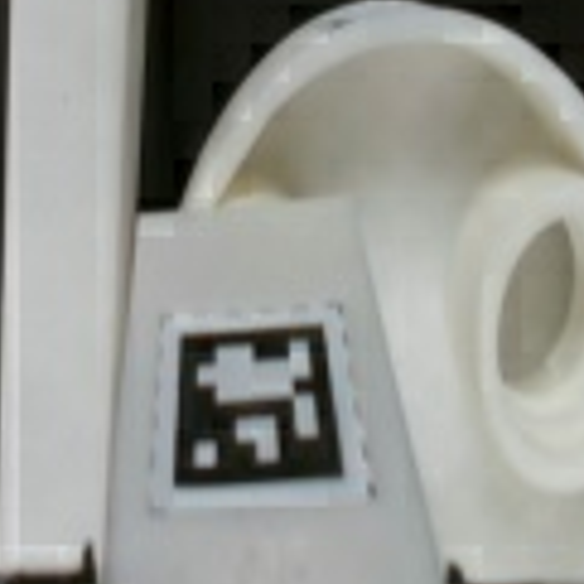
Straight-line distance, point (547, 306) to point (528, 412)?
A. 1.4 cm
B. 3.0 cm
Answer:
A.
Depth to point (89, 446), please.
A. 66.7 cm
B. 13.8 cm
C. 30.4 cm
D. 6.3 cm
Answer:
B.
Point (311, 69) or point (547, 306), which one's closer?
A. point (547, 306)
B. point (311, 69)
Answer:
B.
Estimate the distance from the camera to point (528, 412).
A. 24.4 cm
B. 16.9 cm
Answer:
B.
From point (89, 446), how far is point (311, 69)?
A. 5.8 cm
B. 3.3 cm
Answer:
A.
